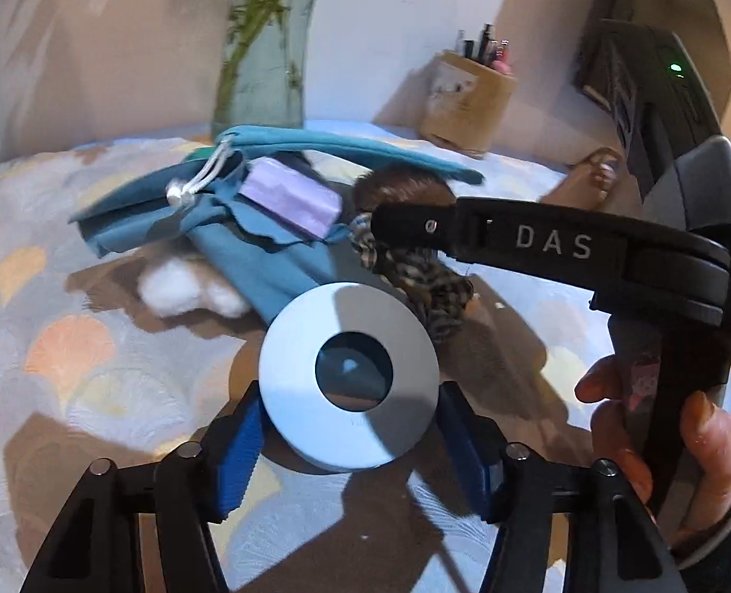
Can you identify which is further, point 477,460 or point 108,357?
point 108,357

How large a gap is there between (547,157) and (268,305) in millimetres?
618

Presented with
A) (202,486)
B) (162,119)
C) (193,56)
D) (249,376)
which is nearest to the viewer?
(202,486)

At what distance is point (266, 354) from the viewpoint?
102 mm

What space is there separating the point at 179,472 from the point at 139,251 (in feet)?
0.445

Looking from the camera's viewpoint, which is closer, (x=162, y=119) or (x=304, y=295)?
(x=304, y=295)

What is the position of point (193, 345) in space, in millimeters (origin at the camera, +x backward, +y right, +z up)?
(-122, -73, -21)

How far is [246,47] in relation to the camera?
0.201 metres

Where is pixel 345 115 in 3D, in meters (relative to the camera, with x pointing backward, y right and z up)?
(-0.344, -0.022, 0.217)

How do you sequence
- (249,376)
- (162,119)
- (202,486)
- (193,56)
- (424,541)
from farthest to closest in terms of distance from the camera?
(162,119) → (193,56) → (249,376) → (424,541) → (202,486)

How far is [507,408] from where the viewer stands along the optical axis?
13.9 cm

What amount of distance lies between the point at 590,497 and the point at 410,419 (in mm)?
64

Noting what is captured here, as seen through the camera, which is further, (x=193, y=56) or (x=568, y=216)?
(x=193, y=56)

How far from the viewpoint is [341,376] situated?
0.112 meters

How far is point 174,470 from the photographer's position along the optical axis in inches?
2.38

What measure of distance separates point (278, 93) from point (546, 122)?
45.7 cm

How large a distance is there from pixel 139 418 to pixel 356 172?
22.2 cm

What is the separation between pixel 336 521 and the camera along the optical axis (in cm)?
9.2

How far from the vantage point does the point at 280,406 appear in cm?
9.6

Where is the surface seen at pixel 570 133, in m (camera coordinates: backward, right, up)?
(-0.476, 0.400, 0.316)

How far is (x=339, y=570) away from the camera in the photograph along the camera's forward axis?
0.081 metres

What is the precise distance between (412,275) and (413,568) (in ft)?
0.389

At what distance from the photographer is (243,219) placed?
106mm
